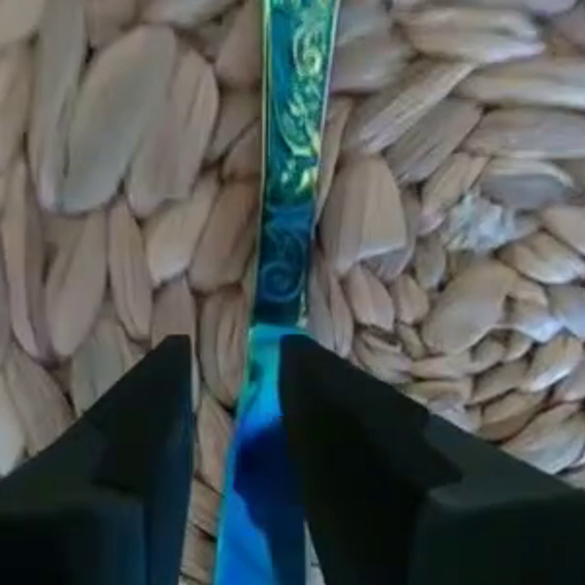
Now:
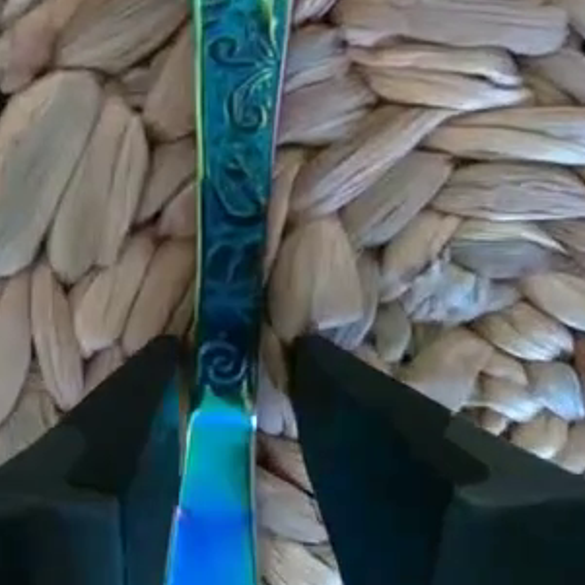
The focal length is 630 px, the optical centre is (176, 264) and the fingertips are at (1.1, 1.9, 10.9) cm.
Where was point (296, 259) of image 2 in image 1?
[346, 195]
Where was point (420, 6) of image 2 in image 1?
out of view
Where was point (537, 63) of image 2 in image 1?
[553, 20]
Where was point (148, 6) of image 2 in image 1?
out of view
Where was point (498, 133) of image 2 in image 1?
[520, 82]
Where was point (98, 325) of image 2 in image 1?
[168, 257]
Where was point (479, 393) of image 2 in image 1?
[505, 316]
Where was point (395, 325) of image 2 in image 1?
[432, 255]
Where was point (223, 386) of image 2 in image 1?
[280, 303]
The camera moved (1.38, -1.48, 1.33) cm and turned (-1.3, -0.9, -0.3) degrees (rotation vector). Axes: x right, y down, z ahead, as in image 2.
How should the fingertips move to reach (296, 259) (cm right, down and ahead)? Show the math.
Match in image 1: (346, 195)
Lens distortion: small
With the camera's turn undone = (346, 195) rotated by (1.3, 0.9, 0.3) degrees = (358, 181)
Parallax in y = 181 − 259 = -78 px
Pixels from centre = 181 − 264 = -83 px
Depth = (focal length × move down − pixels from centre × move ahead) ÷ parallax = (630 × (-1.48) − (-83) × 1.33) ÷ (-78) = (-932.4 − (-110.39)) ÷ (-78) = -822.01 ÷ (-78) = 10.5 cm
Right of the camera = (x − centre x) × depth ÷ focal length = (296 − 176) × 10.5 ÷ 630 = 2.0 cm
Down from the camera = (y − centre y) × depth ÷ focal length = (259 − 264) × 10.5 ÷ 630 = -0.1 cm
Offset = (right, down, depth) − fingertips = (2.0, -0.1, 10.5) − (1.1, 1.9, 10.9) = (0.9, -2.0, -0.4) cm
Between the fingers? no
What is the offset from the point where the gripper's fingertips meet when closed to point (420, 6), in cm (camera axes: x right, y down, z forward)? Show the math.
Match in image 1: out of view, so can't triangulate
Depth by eye ≈ 9.7 cm
Right of the camera = (x − centre x) × depth ÷ focal length = (420 − 176) × 9.7 ÷ 630 = 3.8 cm
Down from the camera = (y − centre y) × depth ÷ focal length = (6 − 264) × 9.7 ÷ 630 = -4.0 cm
Offset = (right, down, depth) − fingertips = (3.8, -4.0, 9.7) − (1.1, 1.9, 10.9) = (2.7, -5.9, -1.2) cm
Between the fingers? no
